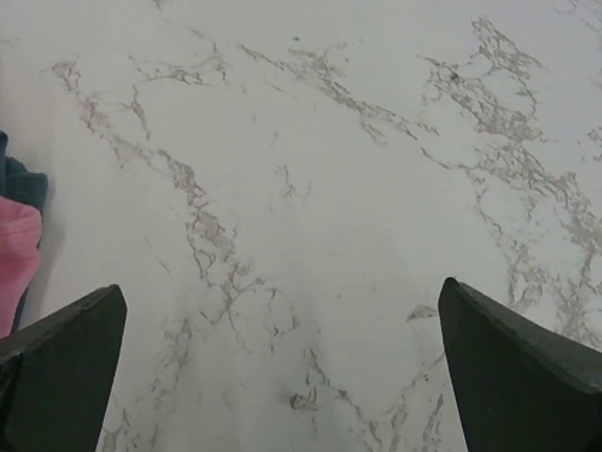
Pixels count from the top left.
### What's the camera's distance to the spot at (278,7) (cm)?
Approximately 32.4 centimetres

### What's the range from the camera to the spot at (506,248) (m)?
Approximately 0.250 metres

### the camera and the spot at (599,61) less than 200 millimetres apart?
No

